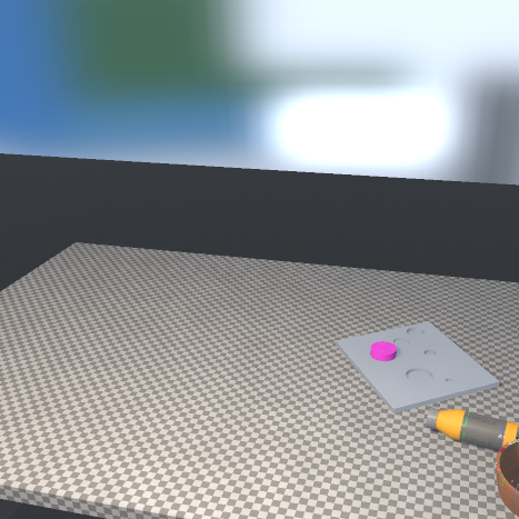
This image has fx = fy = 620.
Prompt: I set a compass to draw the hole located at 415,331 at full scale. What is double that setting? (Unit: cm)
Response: Approx. 3.3 cm

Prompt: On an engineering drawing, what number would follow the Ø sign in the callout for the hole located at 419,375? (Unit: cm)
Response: Approx. 4.5 cm

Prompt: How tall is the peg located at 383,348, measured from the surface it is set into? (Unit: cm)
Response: Approx. 1.3 cm

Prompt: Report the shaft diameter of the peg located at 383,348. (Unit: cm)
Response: Approx. 4.5 cm

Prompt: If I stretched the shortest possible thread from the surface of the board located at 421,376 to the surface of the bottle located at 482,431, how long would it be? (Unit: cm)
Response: Approx. 4.3 cm

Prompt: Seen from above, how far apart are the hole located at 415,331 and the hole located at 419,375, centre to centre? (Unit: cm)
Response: Approx. 14.6 cm

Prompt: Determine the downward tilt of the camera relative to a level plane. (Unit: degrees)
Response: Approx. 23°

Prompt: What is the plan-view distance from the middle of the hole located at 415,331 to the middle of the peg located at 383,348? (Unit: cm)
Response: Approx. 10.5 cm

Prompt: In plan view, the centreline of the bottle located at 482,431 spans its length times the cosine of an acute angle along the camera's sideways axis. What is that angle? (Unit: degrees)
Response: Approx. 28°

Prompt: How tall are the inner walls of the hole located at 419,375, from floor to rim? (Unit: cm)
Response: Approx. 0.6 cm

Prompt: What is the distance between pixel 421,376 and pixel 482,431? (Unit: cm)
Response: Approx. 19.3 cm

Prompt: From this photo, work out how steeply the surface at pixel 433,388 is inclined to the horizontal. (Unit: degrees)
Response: Approx. 1°

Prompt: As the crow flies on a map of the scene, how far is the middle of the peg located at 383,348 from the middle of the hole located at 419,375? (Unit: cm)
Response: Approx. 8.5 cm

